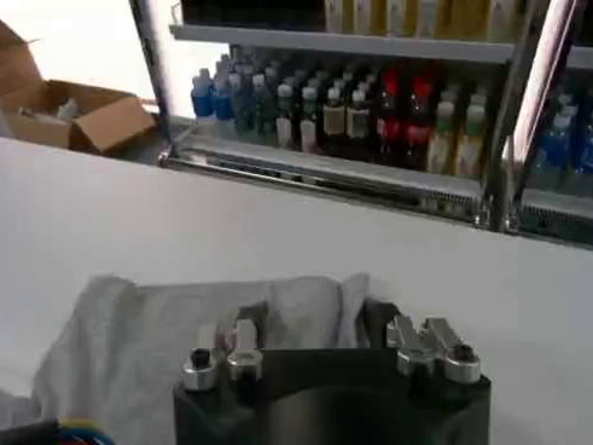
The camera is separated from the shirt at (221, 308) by 23 centimeters.
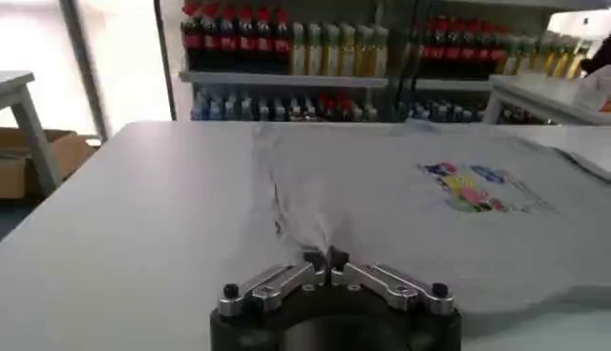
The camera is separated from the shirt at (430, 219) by 39 centimeters.
